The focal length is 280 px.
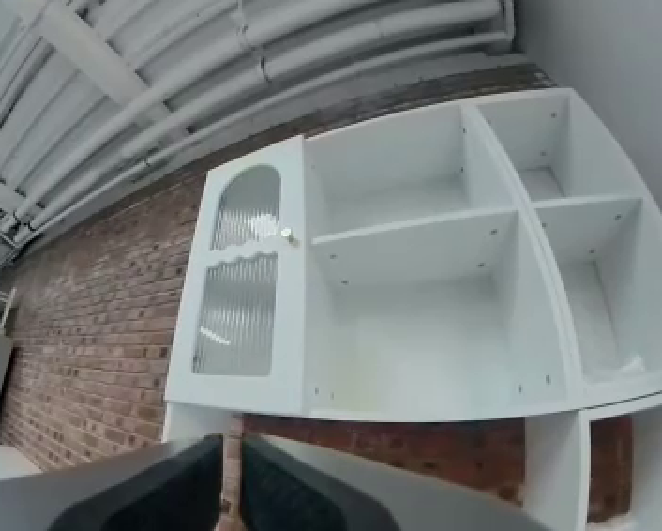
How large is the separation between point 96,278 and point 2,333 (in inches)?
64.57

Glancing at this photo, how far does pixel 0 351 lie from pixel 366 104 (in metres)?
2.919

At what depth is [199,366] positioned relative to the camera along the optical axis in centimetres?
49.0

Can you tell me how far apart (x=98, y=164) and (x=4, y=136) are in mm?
1196

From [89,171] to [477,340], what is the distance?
85.03 inches

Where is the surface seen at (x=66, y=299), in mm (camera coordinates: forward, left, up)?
(1309, 1696, -190)

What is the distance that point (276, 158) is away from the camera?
2.337 feet

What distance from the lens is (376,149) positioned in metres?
0.766

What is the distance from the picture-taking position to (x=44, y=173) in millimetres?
1635

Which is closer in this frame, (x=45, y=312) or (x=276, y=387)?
(x=276, y=387)

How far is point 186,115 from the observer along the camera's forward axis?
1202 millimetres

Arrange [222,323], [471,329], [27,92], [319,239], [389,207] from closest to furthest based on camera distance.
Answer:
[222,323]
[319,239]
[471,329]
[389,207]
[27,92]

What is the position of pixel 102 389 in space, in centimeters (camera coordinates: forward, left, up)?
(89.9, 97.8, -55.2)

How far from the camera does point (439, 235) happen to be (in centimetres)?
56.9

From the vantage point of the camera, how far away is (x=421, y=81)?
4.138ft

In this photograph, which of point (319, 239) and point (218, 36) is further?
point (218, 36)

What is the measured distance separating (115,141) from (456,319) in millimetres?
2026

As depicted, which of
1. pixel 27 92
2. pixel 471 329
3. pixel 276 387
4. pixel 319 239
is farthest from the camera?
pixel 27 92

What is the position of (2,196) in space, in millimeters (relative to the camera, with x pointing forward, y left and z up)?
(1602, 3177, 861)

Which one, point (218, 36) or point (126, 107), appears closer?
point (126, 107)

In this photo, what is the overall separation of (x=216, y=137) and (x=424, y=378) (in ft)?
4.849

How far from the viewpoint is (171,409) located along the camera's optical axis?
0.467 metres

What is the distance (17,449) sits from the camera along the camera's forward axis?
82.3 cm
